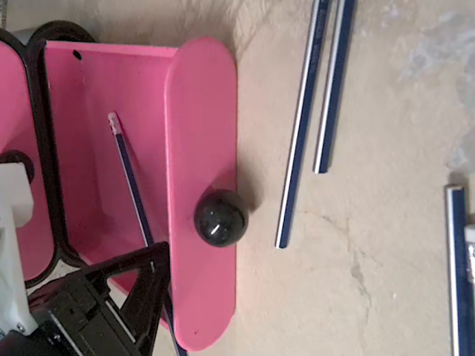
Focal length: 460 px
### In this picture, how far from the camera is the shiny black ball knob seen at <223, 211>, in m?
0.254

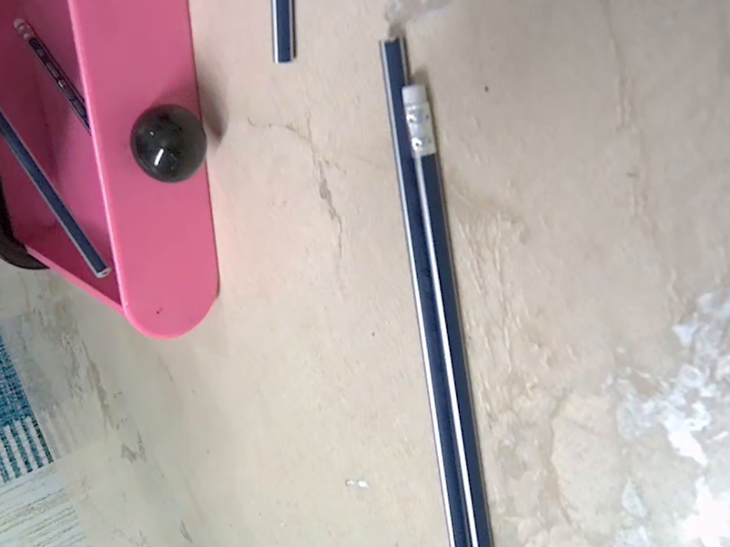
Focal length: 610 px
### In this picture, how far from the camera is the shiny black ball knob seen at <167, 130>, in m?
0.253

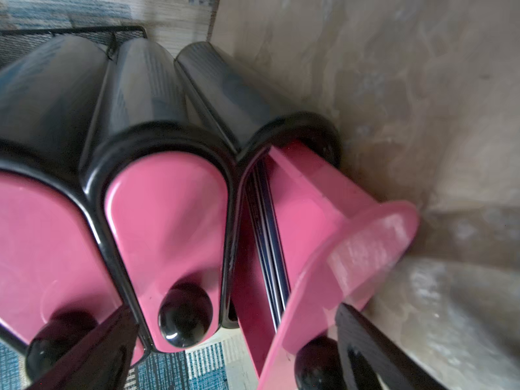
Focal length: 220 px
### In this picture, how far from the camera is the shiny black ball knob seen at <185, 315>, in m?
0.109

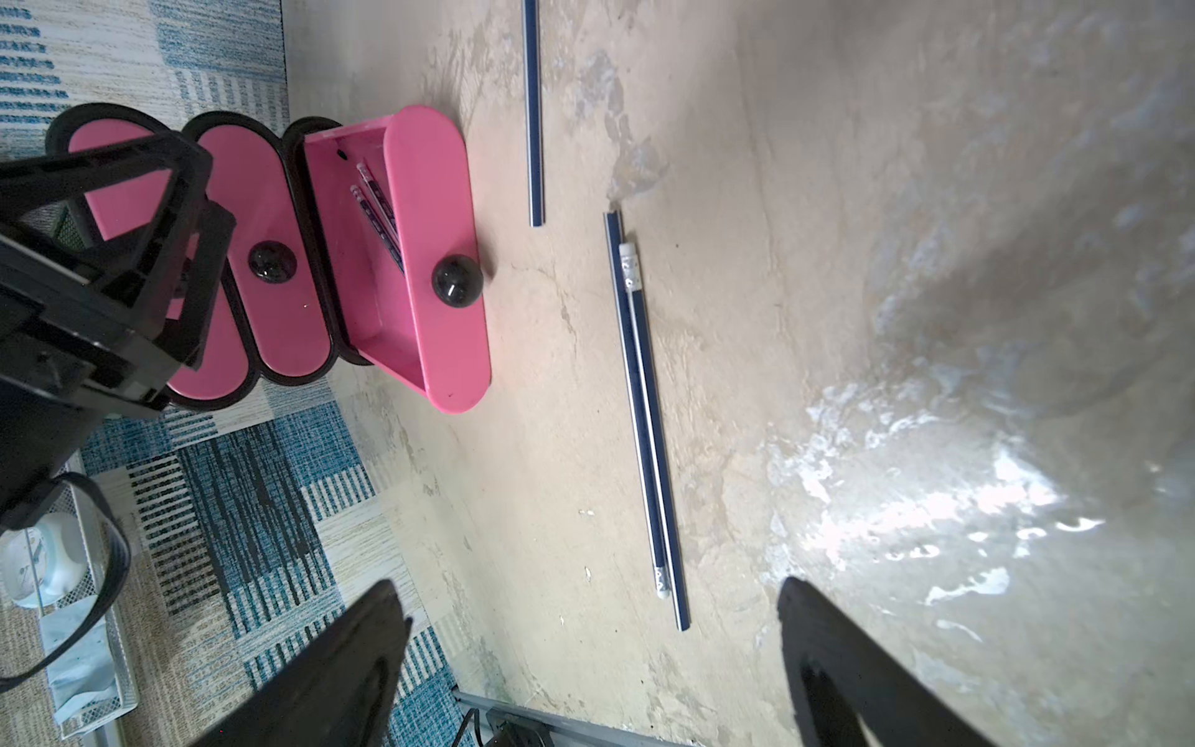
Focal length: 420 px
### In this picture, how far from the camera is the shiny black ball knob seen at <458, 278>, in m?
0.254

